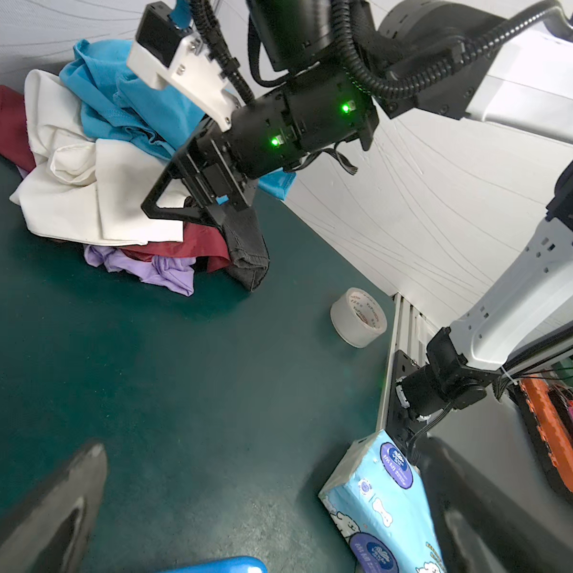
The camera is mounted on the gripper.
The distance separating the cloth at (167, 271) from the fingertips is 0.344m.
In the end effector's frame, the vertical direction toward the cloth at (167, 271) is down.
